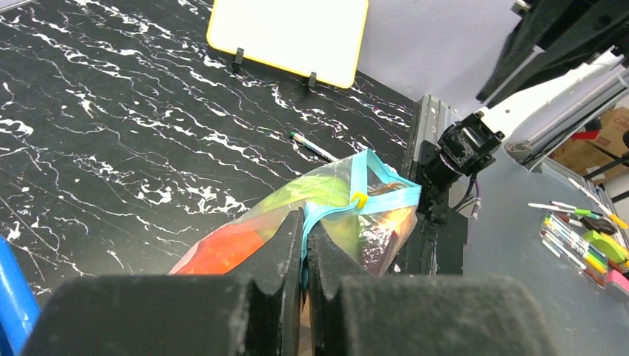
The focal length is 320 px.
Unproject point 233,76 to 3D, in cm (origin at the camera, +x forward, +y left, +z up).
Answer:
(59.5, 14.0, 19.4)

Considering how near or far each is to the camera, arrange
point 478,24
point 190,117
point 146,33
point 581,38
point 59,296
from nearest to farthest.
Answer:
point 59,296 < point 581,38 < point 190,117 < point 146,33 < point 478,24

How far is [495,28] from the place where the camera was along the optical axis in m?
0.658

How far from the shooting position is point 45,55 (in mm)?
472

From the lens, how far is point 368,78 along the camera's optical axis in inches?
30.01

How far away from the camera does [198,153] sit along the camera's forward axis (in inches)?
18.43

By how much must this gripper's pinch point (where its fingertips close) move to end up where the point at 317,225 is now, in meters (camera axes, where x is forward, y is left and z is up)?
(-0.023, -0.006, 0.001)

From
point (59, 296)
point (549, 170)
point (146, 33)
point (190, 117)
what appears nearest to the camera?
point (59, 296)

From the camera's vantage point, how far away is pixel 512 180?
732mm

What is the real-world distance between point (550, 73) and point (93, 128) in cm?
51.2

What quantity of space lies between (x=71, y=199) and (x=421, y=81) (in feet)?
2.410

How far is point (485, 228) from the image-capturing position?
599mm

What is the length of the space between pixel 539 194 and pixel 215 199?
2.394 ft

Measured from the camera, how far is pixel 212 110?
528 mm

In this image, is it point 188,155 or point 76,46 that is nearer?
point 188,155

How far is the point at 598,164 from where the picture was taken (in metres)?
2.329

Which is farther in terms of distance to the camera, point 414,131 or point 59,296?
point 414,131

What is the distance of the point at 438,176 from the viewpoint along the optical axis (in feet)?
1.916

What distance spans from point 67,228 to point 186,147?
179 mm

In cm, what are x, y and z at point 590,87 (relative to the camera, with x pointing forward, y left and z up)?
(66.4, -59.2, 19.7)

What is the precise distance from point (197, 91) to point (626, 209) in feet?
9.628

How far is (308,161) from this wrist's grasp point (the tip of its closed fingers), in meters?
0.393

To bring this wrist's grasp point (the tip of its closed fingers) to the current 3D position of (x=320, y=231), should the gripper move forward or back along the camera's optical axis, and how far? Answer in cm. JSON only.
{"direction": "back", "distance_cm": 3.1}

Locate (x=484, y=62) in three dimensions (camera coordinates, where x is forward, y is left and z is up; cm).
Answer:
(71.2, -39.5, 26.6)

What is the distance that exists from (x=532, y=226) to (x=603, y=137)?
91.56 inches

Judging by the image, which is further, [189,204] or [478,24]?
[478,24]

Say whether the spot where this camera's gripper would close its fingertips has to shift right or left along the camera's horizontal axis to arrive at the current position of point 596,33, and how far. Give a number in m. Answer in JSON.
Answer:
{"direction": "right", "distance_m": 0.192}
